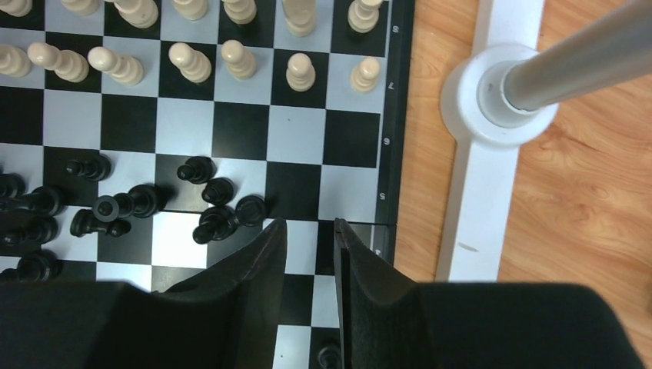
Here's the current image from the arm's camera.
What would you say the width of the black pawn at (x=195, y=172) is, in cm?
Around 1.5 cm

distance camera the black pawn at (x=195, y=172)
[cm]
Around 17.9 cm

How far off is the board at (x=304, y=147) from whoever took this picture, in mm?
Around 190 mm

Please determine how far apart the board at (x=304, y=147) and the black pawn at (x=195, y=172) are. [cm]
Around 6.1 cm

